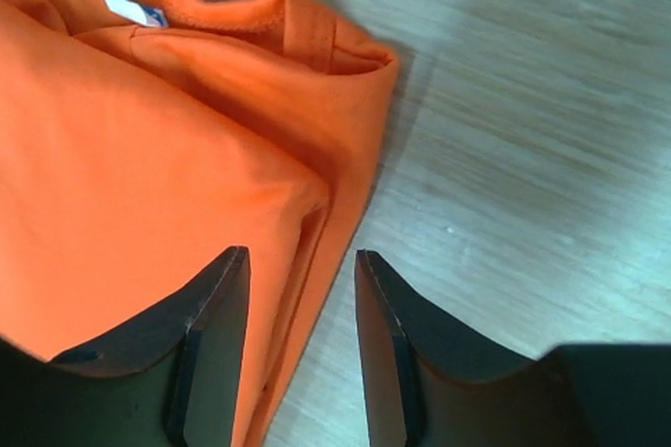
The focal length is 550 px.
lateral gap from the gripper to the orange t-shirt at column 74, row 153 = left 8.4cm
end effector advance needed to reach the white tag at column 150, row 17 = 8.0cm
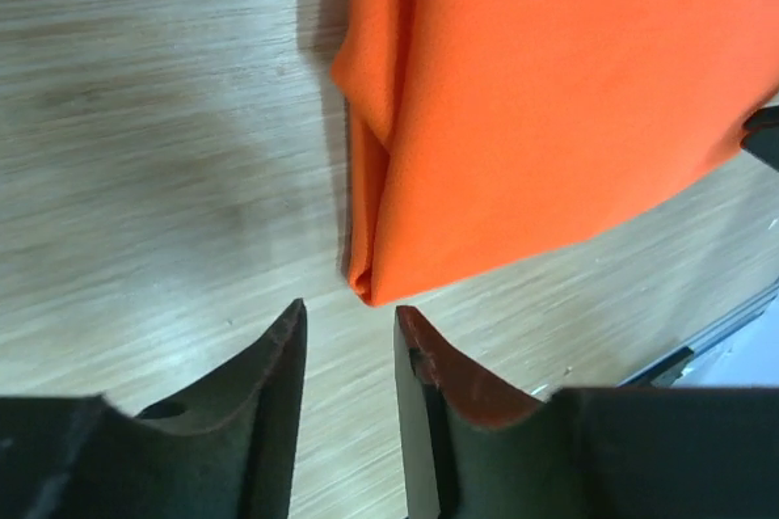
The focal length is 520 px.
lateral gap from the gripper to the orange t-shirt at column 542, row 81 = right 5.8cm
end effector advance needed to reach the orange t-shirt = 5.6cm
